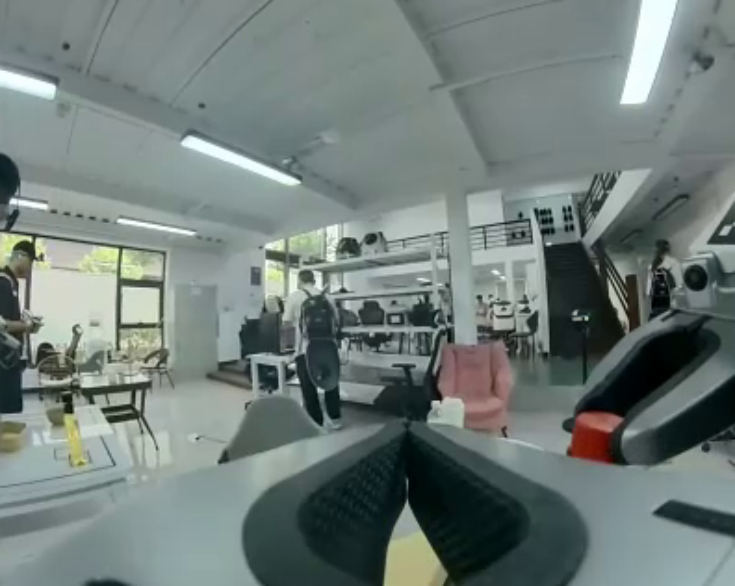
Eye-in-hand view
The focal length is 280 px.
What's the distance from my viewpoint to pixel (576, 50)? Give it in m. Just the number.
1.221
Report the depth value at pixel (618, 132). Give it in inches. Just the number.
76.3
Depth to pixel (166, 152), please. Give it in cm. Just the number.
250.7
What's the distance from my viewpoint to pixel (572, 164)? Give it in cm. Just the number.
243.2
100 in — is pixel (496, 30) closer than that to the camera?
Yes.
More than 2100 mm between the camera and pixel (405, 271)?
Yes.
